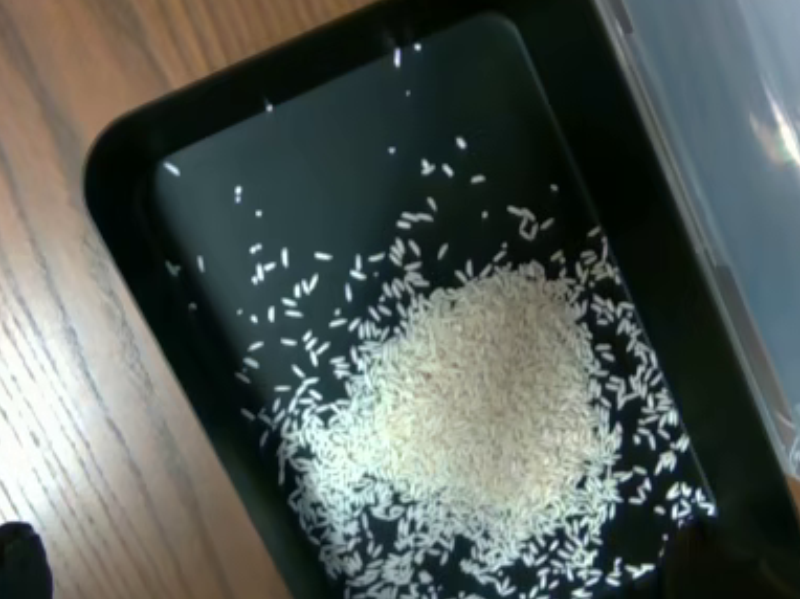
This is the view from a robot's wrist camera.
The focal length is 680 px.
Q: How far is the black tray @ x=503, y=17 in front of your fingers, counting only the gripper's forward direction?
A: 21.7 centimeters
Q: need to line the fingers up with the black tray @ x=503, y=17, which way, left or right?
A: Right
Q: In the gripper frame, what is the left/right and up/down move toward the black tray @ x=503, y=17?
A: Right by 5.9 centimeters, then up by 6.0 centimeters
